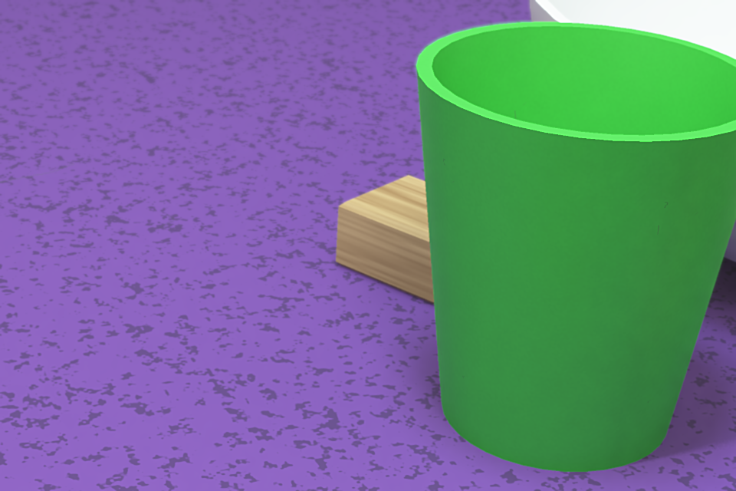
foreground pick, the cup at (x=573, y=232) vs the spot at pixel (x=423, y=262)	The cup at (x=573, y=232).
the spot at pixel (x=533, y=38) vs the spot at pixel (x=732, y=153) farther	The spot at pixel (x=533, y=38).
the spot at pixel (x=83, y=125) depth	19in.
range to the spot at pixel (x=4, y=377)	14in.
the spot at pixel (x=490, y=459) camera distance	13in.
